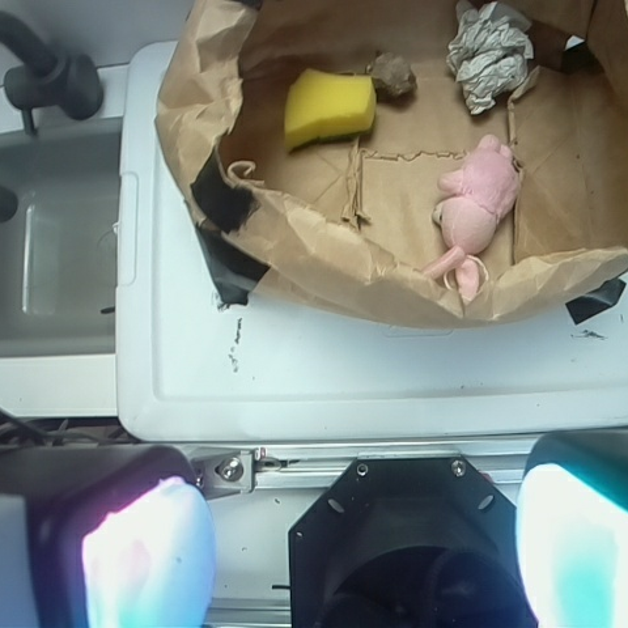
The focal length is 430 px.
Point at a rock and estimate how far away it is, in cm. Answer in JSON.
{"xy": [394, 76], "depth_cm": 27.5}
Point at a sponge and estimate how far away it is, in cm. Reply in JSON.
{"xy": [330, 106], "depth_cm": 26.6}
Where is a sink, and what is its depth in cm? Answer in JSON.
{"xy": [29, 247], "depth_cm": 37.0}
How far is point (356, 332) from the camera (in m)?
0.286
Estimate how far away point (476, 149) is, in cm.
26.3
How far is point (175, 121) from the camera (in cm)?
19.3
